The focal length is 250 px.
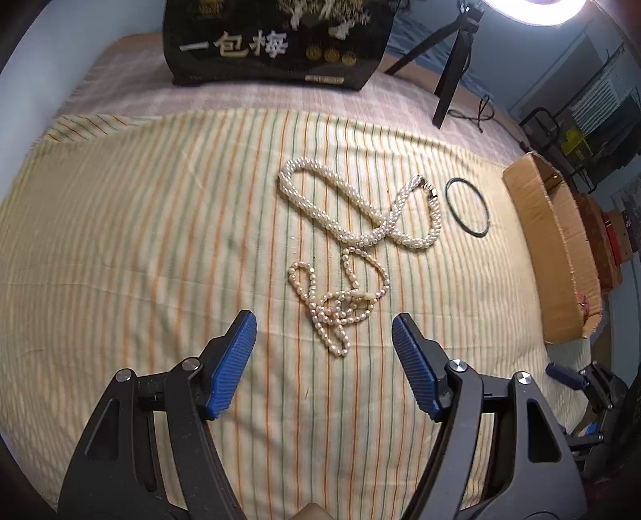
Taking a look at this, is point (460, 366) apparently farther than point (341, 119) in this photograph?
No

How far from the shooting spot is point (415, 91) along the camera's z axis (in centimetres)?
30.8

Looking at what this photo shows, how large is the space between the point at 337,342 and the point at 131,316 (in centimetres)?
13.2

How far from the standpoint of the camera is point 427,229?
0.198 metres

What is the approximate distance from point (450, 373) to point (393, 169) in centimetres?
18.9

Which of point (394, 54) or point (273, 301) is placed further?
point (394, 54)

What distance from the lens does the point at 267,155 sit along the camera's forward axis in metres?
0.180

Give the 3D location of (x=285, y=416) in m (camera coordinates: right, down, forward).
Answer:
(-0.021, 0.097, 0.122)

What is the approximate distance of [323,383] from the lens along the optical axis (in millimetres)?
135

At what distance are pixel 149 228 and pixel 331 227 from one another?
0.413ft

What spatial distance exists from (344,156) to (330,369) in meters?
0.167

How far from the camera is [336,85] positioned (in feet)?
0.801

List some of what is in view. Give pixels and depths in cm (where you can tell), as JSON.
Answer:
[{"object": "black printed bag", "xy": [277, 40]}, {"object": "clothes rack", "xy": [577, 116]}, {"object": "ring-light tripod", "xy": [452, 62]}, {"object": "striped cloth", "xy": [140, 240], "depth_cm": 13.1}, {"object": "thin tangled pearl strand", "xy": [339, 304]}, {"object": "black ring bangle", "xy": [468, 208]}]

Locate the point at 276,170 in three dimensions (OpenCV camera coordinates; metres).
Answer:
(-0.034, -0.062, 0.177)

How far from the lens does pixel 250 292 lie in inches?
5.63

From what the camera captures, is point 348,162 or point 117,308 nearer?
point 117,308

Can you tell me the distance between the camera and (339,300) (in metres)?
0.149

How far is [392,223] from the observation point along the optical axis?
0.176 m
